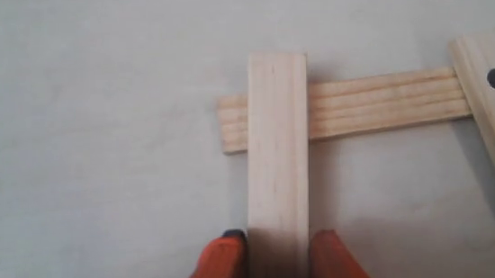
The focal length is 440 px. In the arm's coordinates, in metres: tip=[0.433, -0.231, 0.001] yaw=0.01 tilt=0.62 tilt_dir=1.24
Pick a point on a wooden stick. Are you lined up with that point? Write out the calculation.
Wooden stick: at (277, 156)
Going straight down, the gripper lands at: (271, 260)
Error right in the image ~ -0.002 m
Error up in the image ~ 0.028 m
Image right, in the arm's axes = (cos(yaw), sin(yaw)) = (cos(0.01), sin(0.01)) = (1.000, 0.010)
Image up, in the arm's axes = (-sin(yaw), cos(yaw)) = (-0.010, 1.000)
Move = error right * image right + error up * image up = -0.002 * (1.000, 0.010) + 0.028 * (-0.010, 1.000) = (-0.002, 0.028) m
Goal = tip + move = (0.433, -0.231) + (-0.002, 0.028) = (0.431, -0.203) m
Distance to move = sqrt((-0.002)**2 + 0.028**2) = 0.028 m
Lined up (within 0.02 m)? 0.028 >= 0.02, so no
